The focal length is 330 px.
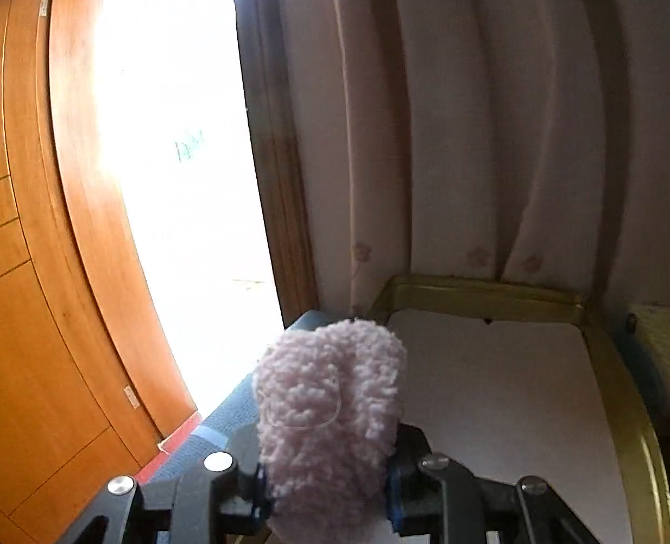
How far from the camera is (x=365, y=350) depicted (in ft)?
0.338

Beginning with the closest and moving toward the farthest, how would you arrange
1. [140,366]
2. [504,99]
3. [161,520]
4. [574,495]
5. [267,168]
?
[161,520]
[574,495]
[504,99]
[267,168]
[140,366]

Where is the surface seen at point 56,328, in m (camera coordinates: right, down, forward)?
(-0.789, 0.129, 0.691)

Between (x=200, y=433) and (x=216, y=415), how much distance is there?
0.84 inches

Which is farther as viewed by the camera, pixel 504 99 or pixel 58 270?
pixel 58 270

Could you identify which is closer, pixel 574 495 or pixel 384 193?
pixel 574 495

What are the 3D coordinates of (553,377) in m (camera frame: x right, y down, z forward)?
(0.171, 0.076, 0.208)

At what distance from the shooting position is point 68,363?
717 millimetres

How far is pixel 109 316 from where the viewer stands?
0.872 m

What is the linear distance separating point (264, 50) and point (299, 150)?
131 millimetres

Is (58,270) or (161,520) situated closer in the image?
(161,520)

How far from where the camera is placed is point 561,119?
180mm

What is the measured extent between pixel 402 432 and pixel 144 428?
1244 mm

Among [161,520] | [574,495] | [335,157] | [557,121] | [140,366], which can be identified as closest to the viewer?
[161,520]

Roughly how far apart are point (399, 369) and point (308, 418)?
0.035m

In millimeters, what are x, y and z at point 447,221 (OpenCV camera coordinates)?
(94, -45, 269)

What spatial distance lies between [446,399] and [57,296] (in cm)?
99.0

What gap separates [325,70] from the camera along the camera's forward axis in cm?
29.3

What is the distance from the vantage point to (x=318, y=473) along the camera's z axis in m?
0.068

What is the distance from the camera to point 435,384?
225 mm

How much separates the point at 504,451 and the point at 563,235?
180 millimetres

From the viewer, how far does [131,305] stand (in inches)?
37.36

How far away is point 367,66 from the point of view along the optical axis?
21.7 centimetres
